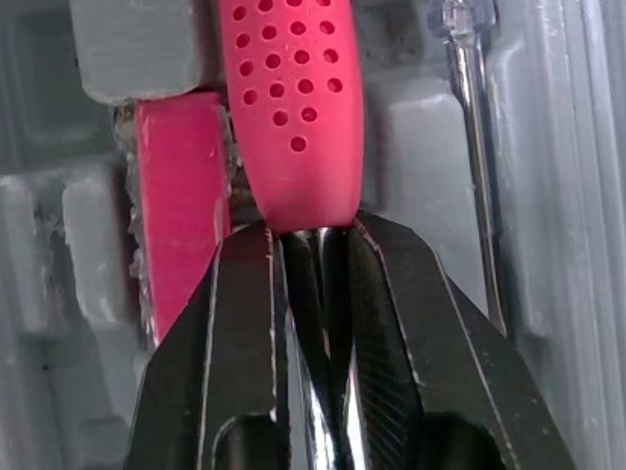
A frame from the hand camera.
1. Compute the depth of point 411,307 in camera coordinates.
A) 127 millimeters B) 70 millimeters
B) 70 millimeters
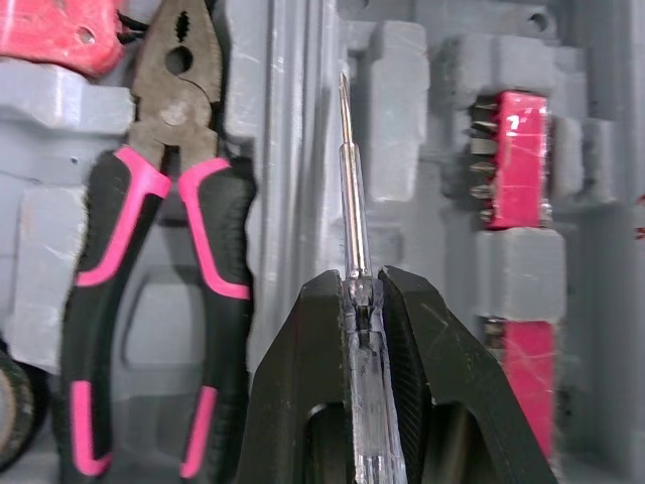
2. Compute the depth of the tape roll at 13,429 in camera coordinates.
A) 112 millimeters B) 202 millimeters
A) 112 millimeters
